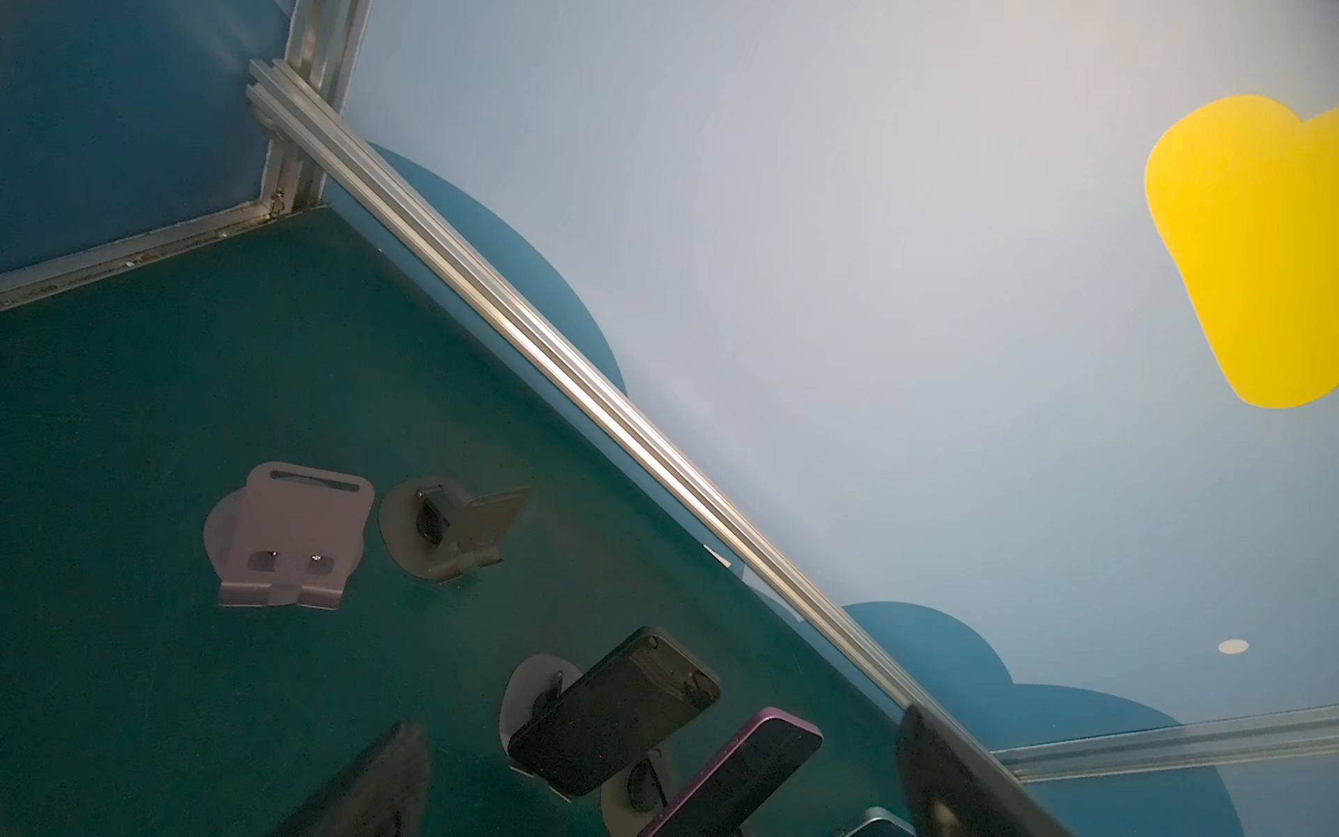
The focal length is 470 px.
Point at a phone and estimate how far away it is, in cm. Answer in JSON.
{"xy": [648, 687], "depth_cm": 28.5}
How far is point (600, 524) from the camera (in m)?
0.512
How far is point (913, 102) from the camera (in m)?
0.326
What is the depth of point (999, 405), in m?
0.433
